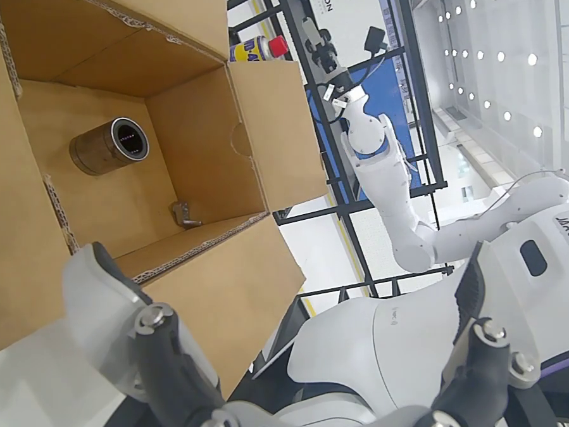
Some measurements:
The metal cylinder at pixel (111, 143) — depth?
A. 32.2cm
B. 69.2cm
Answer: A.
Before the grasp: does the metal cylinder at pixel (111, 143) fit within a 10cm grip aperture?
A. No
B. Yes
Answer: B.
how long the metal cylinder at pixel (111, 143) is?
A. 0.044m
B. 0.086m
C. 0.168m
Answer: B.
